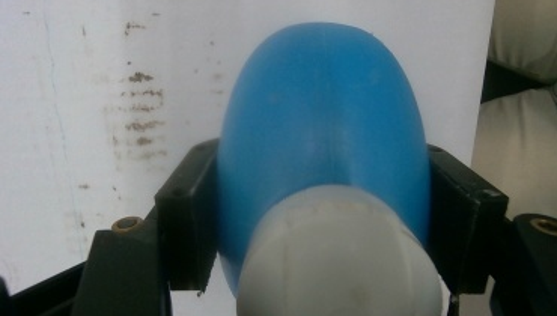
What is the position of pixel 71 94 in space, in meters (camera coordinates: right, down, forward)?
(-0.146, -0.045, 0.229)

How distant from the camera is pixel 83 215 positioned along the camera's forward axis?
25.2 cm

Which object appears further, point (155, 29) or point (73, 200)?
point (73, 200)

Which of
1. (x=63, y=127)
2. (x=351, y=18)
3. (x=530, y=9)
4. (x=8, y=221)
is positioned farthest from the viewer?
(x=530, y=9)

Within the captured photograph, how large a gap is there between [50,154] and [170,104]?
100mm

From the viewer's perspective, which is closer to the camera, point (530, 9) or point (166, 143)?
point (166, 143)

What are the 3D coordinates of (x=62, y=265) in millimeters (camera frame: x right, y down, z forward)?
(-174, 87, 264)

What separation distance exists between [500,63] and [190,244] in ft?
1.555

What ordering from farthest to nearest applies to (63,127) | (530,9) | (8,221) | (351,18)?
(530,9), (8,221), (63,127), (351,18)

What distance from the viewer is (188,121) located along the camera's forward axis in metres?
0.231

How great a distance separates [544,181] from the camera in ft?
1.150

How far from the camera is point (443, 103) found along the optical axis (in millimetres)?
224

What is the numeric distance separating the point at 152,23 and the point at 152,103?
5.3 cm

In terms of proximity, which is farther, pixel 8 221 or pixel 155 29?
pixel 8 221

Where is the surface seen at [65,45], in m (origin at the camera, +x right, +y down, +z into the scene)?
(-0.146, -0.077, 0.221)

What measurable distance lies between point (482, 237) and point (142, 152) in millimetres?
221

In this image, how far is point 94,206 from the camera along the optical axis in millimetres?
250

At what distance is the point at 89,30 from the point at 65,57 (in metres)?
0.026

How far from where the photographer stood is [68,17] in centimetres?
21.7

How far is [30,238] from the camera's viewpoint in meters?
0.259

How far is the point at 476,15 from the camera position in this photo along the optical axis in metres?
0.209

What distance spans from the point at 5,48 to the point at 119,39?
0.264ft

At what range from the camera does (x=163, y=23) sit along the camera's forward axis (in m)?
0.216
